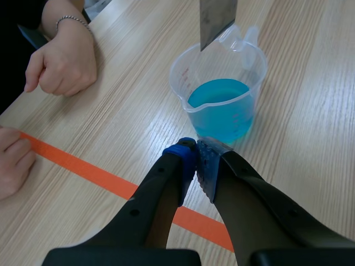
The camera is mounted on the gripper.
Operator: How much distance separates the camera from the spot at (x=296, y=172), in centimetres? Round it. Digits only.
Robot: 22
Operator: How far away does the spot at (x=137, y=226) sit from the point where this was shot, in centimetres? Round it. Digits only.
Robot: 6
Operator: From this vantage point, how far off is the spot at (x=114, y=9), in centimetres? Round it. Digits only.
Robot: 52
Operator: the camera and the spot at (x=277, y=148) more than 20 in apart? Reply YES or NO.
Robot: NO.
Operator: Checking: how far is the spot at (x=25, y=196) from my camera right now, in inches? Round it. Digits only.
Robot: 11
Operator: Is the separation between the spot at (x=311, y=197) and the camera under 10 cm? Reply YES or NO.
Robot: NO.
